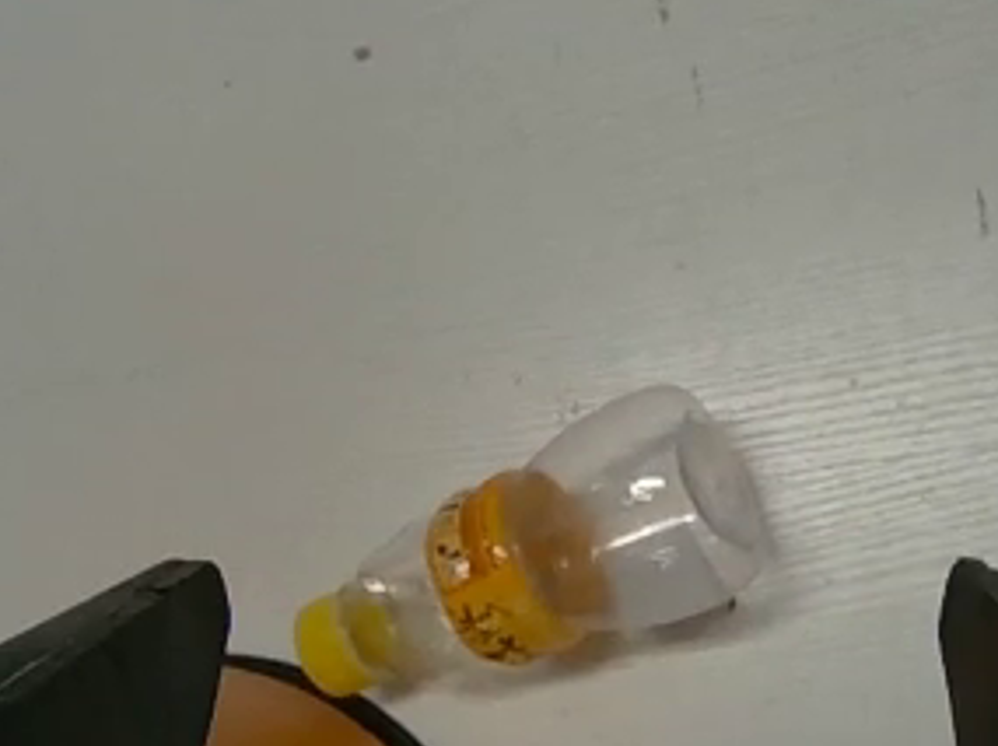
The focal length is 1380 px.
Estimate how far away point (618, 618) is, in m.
0.408
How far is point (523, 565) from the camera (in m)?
0.394
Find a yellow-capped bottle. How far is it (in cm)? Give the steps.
Pixel: (625, 530)
Opposite edges: (312, 682), (744, 466)
Span in the image = √((744 − 312)² + (682 − 466)²) = 483 px
Physical span ≈ 15.1 cm
Distance from the camera = focal length × physical span ÷ span in the image = 1380 × 15.1 ÷ 483 = 43.1 cm
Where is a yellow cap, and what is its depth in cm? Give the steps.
Pixel: (330, 660)
Opposite edges: (303, 606), (351, 691)
Span in the image = √((351 − 303)² + (691 − 606)²) = 98 px
Physical span ≈ 3.1 cm
Distance from the camera = focal length × physical span ÷ span in the image = 1380 × 3.1 ÷ 98 = 43.7 cm
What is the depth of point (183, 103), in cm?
51.5
